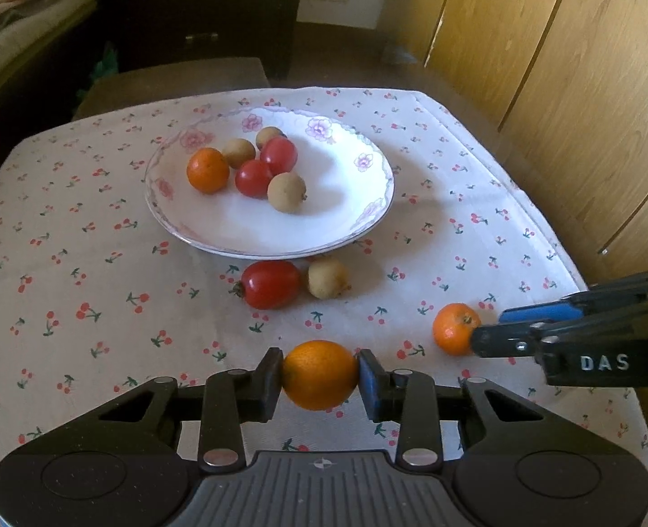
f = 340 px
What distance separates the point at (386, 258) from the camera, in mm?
241

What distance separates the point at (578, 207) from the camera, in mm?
583

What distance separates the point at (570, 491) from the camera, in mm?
39

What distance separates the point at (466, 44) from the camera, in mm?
780

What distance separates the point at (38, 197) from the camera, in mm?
226

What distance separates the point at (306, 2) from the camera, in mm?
1063

